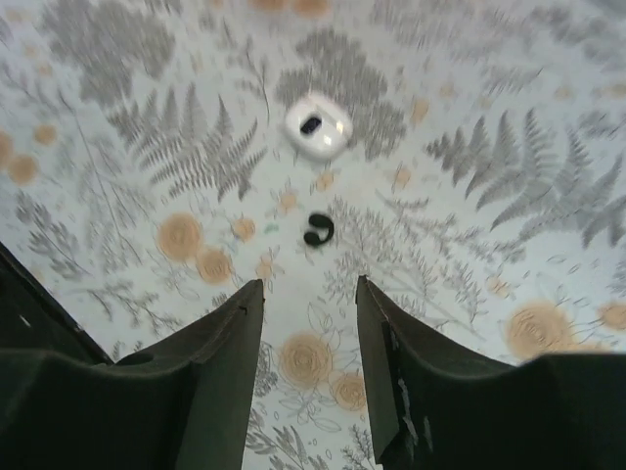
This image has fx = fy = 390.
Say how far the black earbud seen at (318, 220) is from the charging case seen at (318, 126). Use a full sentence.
A straight line from the black earbud seen at (318, 220) to the charging case seen at (318, 126) would be 7.3 cm long.
